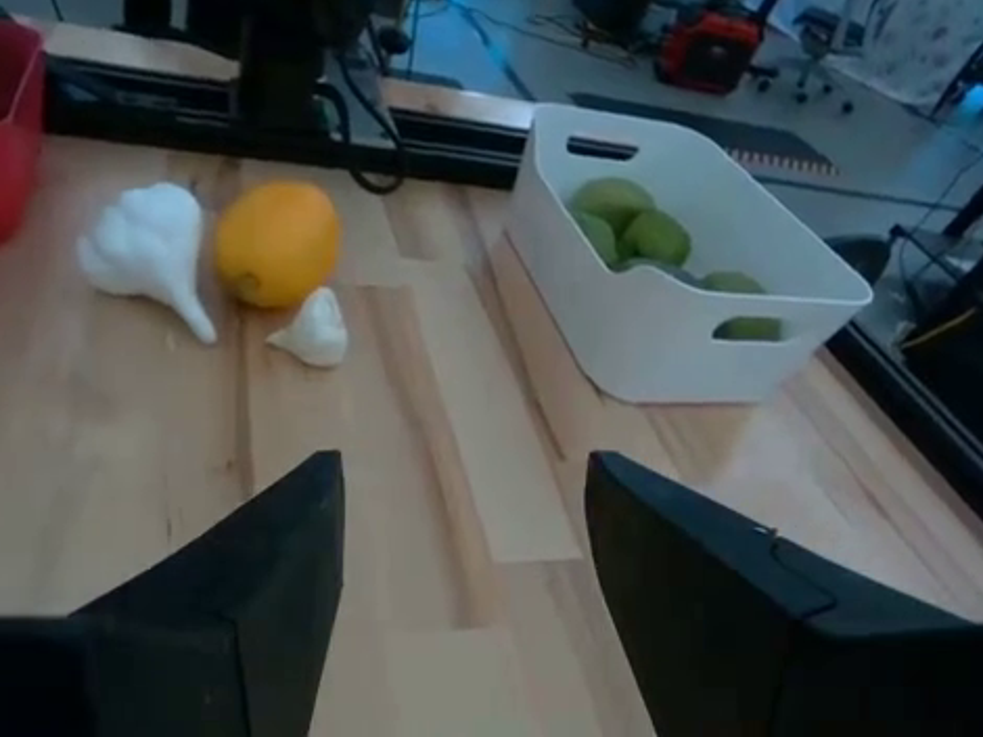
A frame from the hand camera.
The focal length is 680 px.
Does the yellow fruit at (279, 233) fit in 8.9 cm of space side to side? Answer in JSON. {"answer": true}
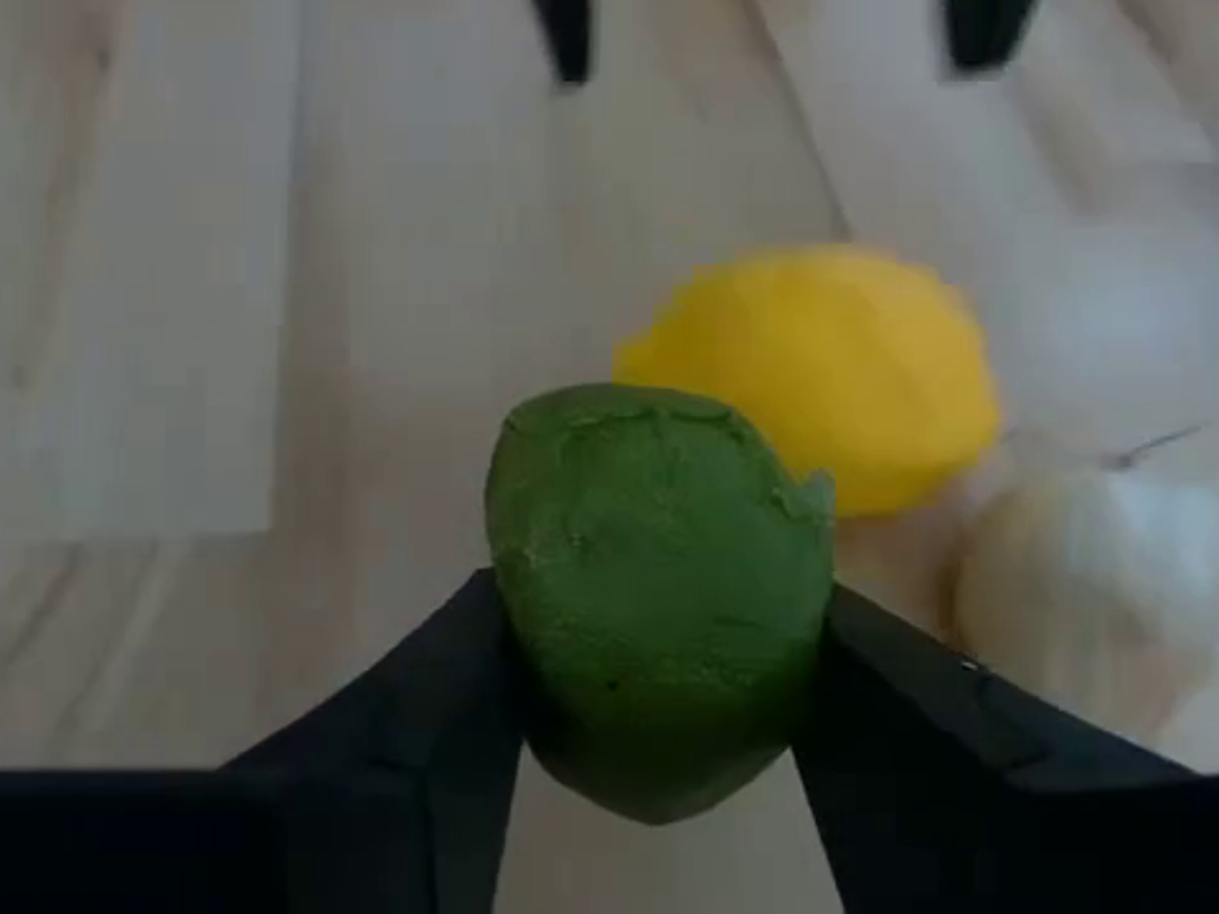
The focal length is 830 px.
Does the green oval fruit at (659, 534) fit in 6.2 cm of space side to side? Answer in JSON. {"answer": true}
